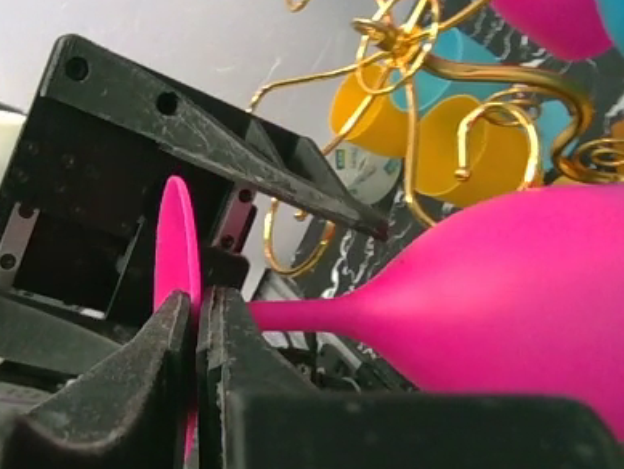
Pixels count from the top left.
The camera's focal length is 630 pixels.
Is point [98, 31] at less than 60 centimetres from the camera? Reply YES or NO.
NO.
